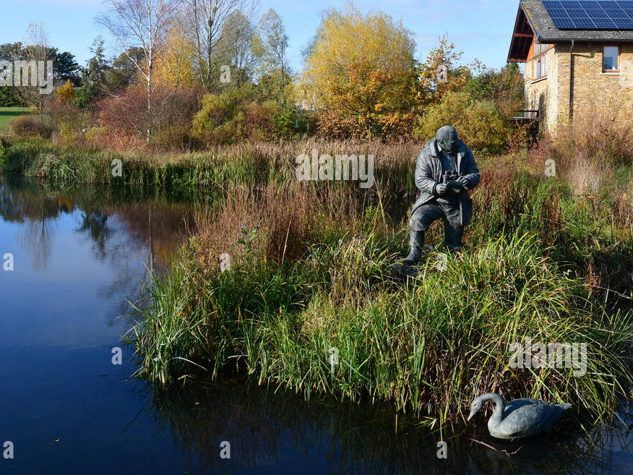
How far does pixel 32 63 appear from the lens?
37.8m

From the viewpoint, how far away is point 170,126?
24832mm

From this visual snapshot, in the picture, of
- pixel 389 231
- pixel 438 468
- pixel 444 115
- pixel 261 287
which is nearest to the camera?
pixel 438 468

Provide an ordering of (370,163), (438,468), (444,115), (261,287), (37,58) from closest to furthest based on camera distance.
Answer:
(438,468) → (261,287) → (370,163) → (444,115) → (37,58)

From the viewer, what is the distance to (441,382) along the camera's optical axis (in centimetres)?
585

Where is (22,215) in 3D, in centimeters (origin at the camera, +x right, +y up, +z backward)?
(-744, 56, -1682)

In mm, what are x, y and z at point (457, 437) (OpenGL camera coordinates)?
(1147, -1621, -5401)

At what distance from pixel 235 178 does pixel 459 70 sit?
46.8ft

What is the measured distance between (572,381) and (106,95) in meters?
35.7

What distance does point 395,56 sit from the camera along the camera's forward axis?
1202 inches

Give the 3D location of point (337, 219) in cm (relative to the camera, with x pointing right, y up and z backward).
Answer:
(29, 24, -877)

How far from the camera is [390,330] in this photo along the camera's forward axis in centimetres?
608

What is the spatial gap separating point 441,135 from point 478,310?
7.13 ft

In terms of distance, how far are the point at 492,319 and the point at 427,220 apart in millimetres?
1792

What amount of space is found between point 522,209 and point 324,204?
11.5 feet

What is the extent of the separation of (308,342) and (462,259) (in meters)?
1.83

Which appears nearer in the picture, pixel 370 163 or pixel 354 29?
pixel 370 163

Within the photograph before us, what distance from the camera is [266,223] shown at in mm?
7807

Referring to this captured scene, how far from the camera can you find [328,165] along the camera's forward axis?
16.5 meters

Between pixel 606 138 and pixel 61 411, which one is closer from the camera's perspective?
pixel 61 411

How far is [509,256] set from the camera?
670cm

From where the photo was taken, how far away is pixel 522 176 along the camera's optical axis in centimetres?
1267

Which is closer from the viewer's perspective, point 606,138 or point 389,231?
point 389,231
